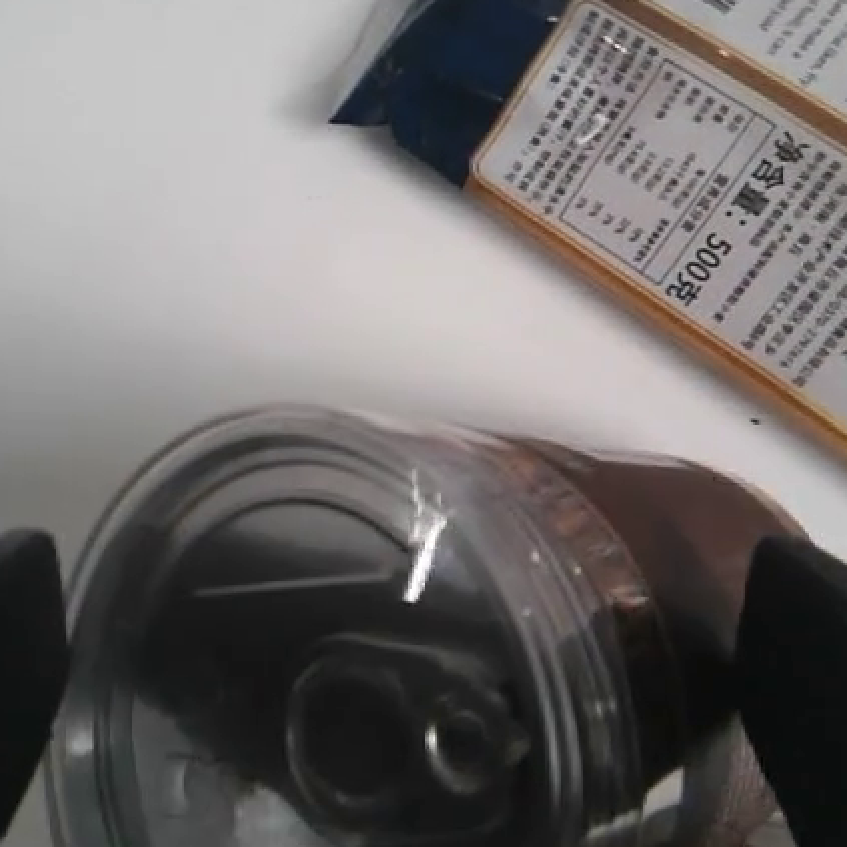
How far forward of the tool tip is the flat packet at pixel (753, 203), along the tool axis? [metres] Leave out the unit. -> 0.102
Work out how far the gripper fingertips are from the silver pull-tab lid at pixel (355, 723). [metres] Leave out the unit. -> 0.016
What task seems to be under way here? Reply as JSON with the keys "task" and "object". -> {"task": "grasping or positioning around a container", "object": "container with a ring-pull lid"}
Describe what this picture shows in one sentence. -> A can or jar with a clear cover and a ring-pull lid lies between two dark gripper fingers on a white surface, with a printed food-style packet behind it.
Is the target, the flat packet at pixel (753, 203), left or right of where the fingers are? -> right
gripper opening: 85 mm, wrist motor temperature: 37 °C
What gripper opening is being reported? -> The reported gripper opening is 85 mm.
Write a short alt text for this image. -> A gripper's view of a ring-pull container beside a packet with Chinese text.
